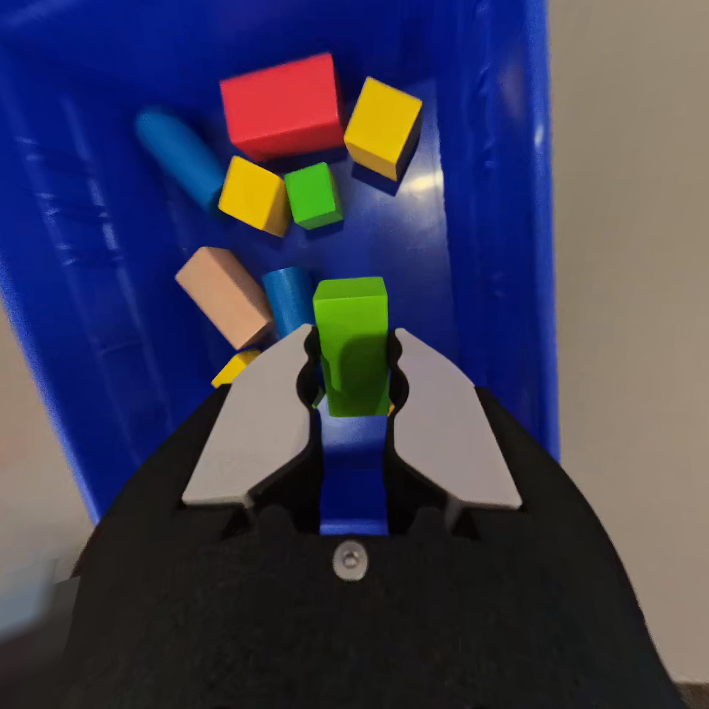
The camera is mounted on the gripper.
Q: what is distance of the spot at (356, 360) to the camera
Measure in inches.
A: It's about 5.1 inches away.
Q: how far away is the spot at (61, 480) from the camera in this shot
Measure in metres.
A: Its depth is about 0.295 metres.
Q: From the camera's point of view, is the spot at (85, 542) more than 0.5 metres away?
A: No.
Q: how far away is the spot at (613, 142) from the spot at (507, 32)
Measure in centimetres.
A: My estimate is 12.1 centimetres.
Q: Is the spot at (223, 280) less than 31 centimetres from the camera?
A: Yes.
